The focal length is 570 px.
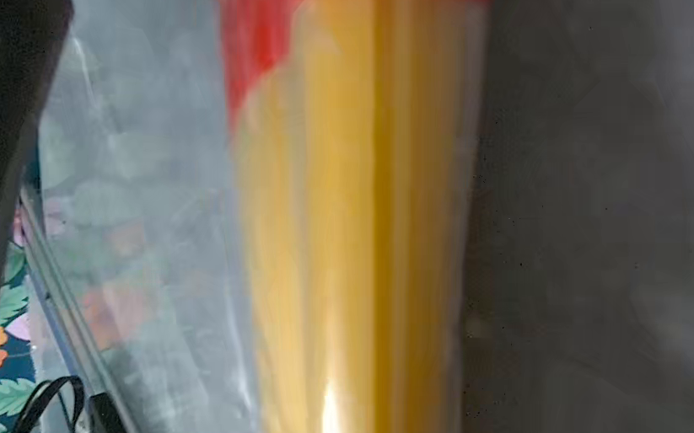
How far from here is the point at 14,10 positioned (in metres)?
0.10

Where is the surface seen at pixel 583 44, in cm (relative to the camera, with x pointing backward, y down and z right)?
(-8.5, -2.3, 3.5)

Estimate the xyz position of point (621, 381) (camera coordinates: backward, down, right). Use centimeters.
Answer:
(-8.6, 2.4, 4.3)

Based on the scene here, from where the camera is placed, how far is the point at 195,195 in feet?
0.66

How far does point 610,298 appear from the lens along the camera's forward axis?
8.6cm

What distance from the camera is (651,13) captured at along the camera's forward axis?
7.7cm

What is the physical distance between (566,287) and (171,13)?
0.520 feet

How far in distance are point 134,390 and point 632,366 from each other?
28.6cm

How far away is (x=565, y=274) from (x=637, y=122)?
24 mm

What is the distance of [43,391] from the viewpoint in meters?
0.37

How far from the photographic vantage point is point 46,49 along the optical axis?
4.06 inches

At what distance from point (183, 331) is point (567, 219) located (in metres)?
0.18

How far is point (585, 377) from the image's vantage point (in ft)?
0.30

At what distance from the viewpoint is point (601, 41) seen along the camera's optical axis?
83mm

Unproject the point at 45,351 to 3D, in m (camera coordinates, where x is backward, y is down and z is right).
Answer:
(-0.505, 0.115, -0.271)

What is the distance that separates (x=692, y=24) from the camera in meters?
0.07

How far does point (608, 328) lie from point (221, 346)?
0.482ft

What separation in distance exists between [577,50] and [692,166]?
0.076 ft
